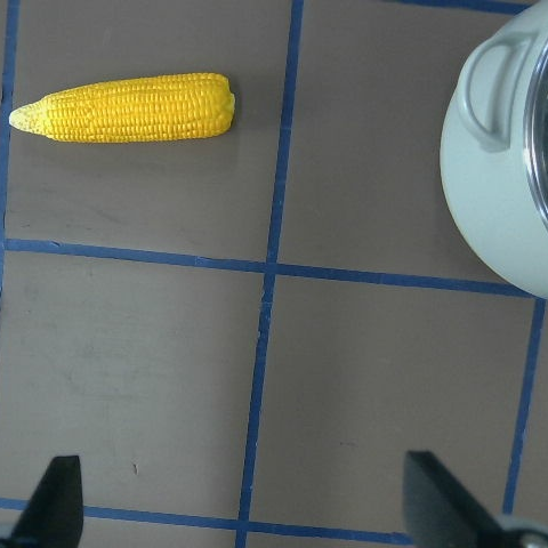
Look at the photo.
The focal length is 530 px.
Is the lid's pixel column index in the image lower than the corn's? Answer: no
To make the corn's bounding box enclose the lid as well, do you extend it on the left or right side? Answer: right
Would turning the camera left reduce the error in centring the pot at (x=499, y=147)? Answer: no
